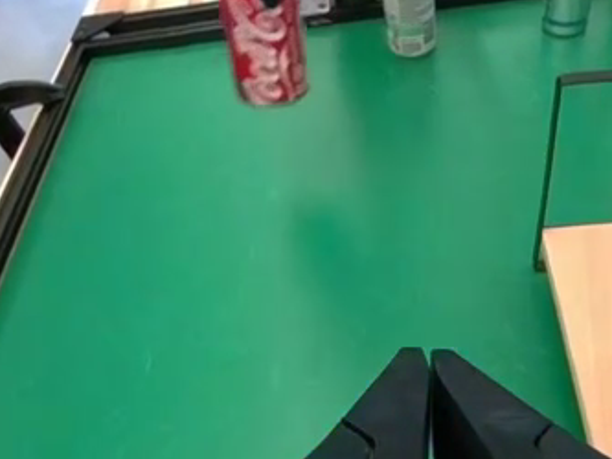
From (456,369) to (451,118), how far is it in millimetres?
572

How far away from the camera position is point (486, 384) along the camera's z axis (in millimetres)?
85

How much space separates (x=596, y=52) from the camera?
26.13 inches

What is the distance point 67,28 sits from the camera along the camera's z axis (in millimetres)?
2772

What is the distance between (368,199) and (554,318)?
210 millimetres

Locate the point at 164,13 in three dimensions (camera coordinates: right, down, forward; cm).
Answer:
(-19.0, -29.5, 86.3)

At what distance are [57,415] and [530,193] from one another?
44.3cm

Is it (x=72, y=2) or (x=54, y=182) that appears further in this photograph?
(x=72, y=2)

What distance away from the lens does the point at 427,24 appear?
0.688 m

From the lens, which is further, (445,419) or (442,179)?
(442,179)

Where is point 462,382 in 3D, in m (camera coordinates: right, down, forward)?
(0.023, 0.023, 0.086)

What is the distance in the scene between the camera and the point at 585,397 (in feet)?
1.139

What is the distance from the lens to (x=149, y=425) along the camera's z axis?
17.82 inches

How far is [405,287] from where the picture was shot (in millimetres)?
493

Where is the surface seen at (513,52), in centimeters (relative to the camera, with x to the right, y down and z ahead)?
(24.6, -20.9, 69.2)

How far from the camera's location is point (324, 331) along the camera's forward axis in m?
0.479

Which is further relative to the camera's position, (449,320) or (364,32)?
(364,32)

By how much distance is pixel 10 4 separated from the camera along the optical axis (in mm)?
3033

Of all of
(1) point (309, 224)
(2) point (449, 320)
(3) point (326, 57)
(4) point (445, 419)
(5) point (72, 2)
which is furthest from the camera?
(5) point (72, 2)

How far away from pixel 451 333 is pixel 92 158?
45.4 cm

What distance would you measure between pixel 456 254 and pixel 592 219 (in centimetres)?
12.6

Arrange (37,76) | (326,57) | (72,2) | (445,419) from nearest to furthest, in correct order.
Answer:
(445,419) < (326,57) < (37,76) < (72,2)

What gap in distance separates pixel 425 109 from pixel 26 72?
2338mm
